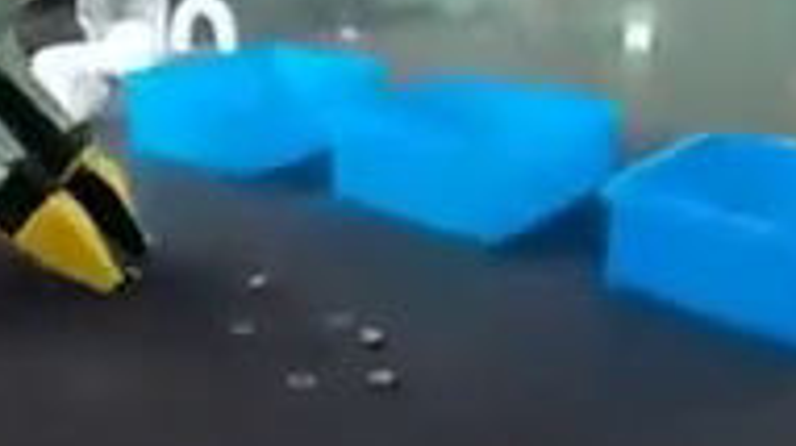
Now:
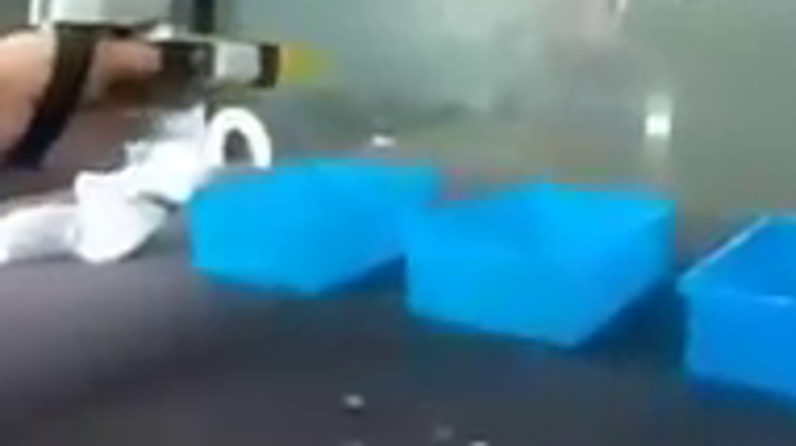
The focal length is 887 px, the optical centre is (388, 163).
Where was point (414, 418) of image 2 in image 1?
[311, 302]
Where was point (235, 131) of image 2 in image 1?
[201, 15]
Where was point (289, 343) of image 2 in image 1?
[213, 227]
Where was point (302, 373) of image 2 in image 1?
[219, 257]
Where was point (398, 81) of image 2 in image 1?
out of view
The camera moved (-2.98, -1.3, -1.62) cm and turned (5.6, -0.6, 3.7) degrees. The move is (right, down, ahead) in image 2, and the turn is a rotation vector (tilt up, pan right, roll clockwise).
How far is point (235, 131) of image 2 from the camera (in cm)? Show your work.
Match in image 1: (201, 15)
Lens distortion: small
Without the rotation = (201, 15) rotated by (-5.6, 0.6, -3.7) degrees = (206, 115)
Shift in x = 206 - 235 = -29 px
Pixels from centre = 206 - 388 = -182 px
Depth = (focal length * move right - pixels from centre * move ahead) / shift = (887 * (-2.98) - (-182) * (-1.62)) / (-29) = (-2643.26 - 294.84) / (-29) = -2938.1 / (-29) = 101.3 cm
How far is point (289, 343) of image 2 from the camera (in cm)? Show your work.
Match in image 1: (213, 227)
Lens distortion: small
Without the rotation = (213, 227) rotated by (-5.6, 0.6, -3.7) degrees = (228, 326)
Shift in x = 228 - 289 = -61 px
Pixels from centre = 228 - 388 = -160 px
Depth = (focal length * move right - pixels from centre * move ahead) / shift = (887 * (-2.98) - (-160) * (-1.62)) / (-61) = (-2643.26 - 259.2) / (-61) = -2902.46 / (-61) = 47.6 cm
